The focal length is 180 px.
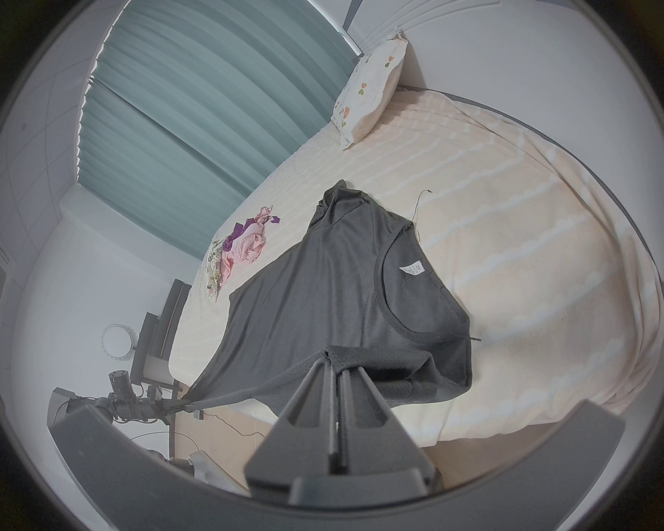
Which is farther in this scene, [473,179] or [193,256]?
[193,256]

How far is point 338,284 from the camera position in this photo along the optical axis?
30.8 centimetres

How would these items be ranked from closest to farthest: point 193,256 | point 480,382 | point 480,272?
point 480,382 → point 480,272 → point 193,256

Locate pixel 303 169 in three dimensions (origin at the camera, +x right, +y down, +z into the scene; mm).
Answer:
(-129, -446, 767)

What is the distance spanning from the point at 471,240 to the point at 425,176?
17.3 centimetres

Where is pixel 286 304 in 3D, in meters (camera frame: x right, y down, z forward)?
(-0.096, 0.084, 0.377)

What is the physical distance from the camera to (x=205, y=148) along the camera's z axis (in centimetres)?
127.7

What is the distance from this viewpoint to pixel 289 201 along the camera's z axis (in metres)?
0.663

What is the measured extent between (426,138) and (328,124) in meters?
0.895

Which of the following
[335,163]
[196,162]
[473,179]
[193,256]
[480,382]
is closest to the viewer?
[480,382]

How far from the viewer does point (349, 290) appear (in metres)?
0.287

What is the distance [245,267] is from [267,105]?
1.370m

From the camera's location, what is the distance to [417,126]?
0.388 m

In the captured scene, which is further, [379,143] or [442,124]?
[379,143]

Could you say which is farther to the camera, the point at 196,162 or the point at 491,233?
the point at 196,162

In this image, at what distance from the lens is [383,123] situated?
51.1 centimetres

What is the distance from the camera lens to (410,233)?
0.266 m

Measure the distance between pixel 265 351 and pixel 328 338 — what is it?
0.571 ft

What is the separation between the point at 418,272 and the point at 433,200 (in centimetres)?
13.5

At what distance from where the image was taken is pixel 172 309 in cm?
200.3

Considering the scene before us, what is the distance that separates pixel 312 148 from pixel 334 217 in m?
0.724

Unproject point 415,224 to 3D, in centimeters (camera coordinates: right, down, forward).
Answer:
(13.6, -6.6, 26.9)

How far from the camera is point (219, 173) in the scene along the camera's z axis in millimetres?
1489
